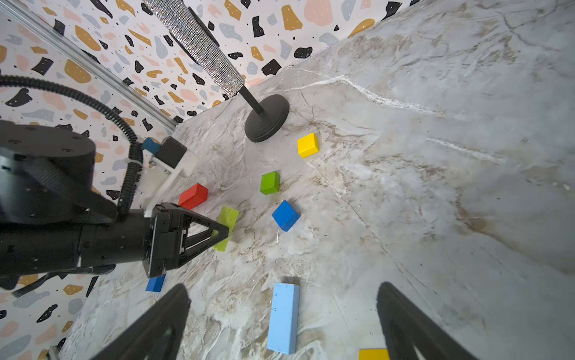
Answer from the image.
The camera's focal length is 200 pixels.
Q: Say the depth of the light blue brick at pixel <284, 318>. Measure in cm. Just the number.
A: 21.9
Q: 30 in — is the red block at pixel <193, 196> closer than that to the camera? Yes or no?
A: yes
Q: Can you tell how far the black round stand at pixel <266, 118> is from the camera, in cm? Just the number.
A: 41.7
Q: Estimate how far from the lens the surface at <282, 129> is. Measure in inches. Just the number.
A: 16.0
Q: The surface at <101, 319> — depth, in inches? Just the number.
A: 18.4
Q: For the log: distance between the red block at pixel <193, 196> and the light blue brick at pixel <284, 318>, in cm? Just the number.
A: 30.3
